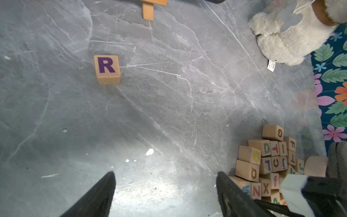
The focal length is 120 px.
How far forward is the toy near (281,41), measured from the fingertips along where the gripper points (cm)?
27.8 centimetres

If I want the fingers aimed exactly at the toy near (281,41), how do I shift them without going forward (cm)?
28.5 centimetres right, 9.3 centimetres up

